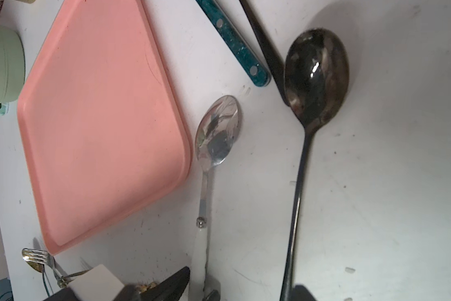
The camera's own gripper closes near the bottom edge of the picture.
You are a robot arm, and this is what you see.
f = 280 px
Before grasping the pink tray at (104, 136), does the gripper need to go left? Yes or no?
yes
How far forward along the gripper's pointing direction does the pink tray at (104, 136) sit relative to the gripper's fingertips?
roughly 0.243 metres
